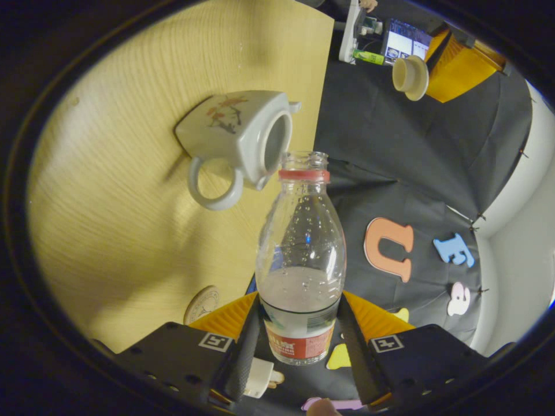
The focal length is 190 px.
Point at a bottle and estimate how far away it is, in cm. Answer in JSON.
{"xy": [300, 260], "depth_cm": 9.8}
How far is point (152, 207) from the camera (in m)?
0.13
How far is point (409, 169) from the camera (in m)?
0.79
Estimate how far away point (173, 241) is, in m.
0.17
